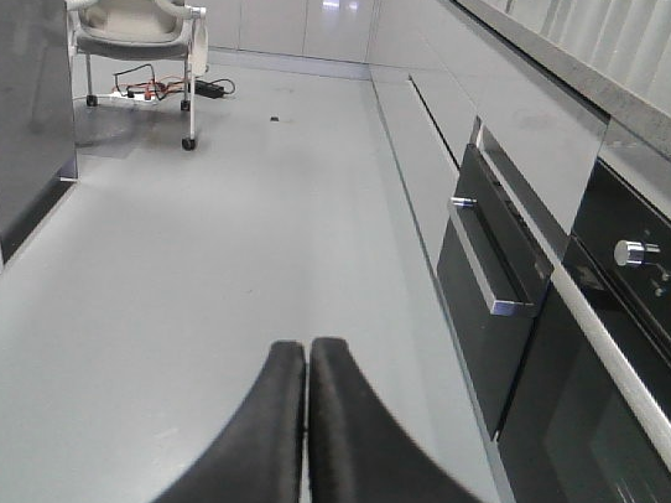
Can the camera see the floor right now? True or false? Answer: True.
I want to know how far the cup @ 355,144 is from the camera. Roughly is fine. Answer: The camera can't see the cup from here.
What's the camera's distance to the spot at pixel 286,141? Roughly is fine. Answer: 2.8 m, roughly.
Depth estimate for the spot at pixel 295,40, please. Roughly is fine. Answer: Estimated at 3.8 m.
